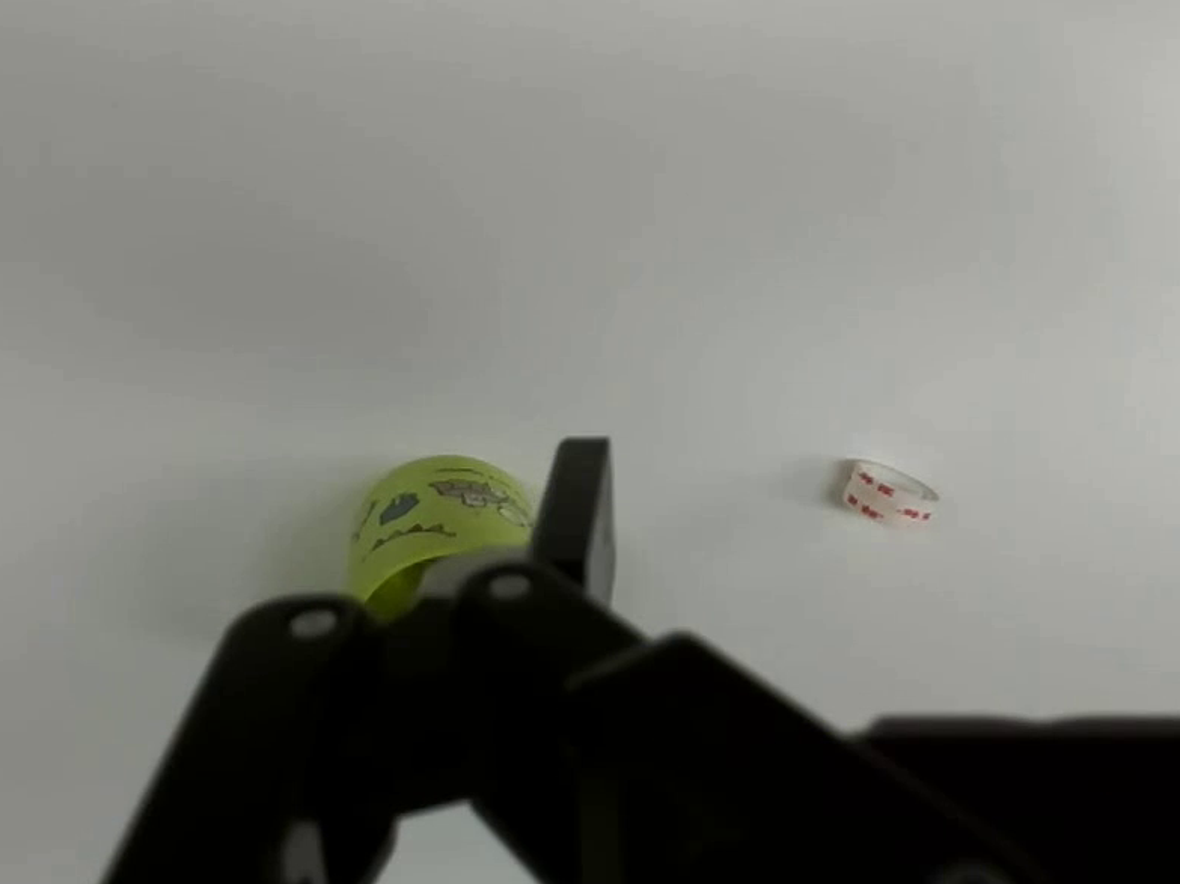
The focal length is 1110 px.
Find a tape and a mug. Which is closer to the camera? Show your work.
Tape: at (891, 491), depth ≈ 54.0 cm
Mug: at (434, 508), depth ≈ 44.6 cm
Depths: 44.6 < 54.0
Closer to the camera: mug
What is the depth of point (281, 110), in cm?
43.7
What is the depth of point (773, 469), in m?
0.543
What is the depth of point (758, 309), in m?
0.516
